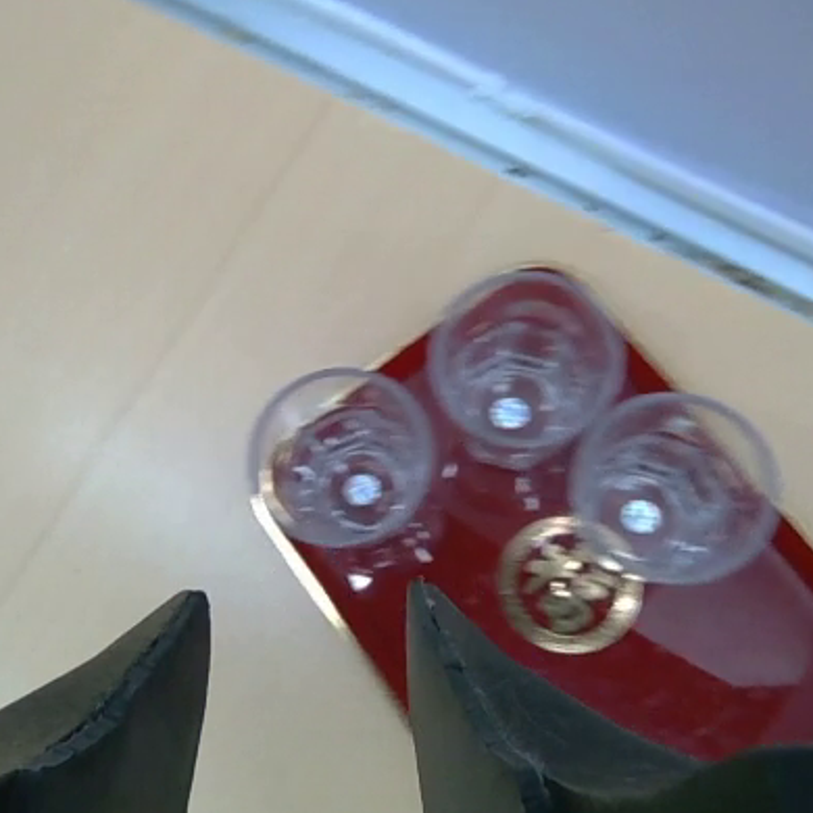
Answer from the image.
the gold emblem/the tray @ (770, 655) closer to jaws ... gold emblem
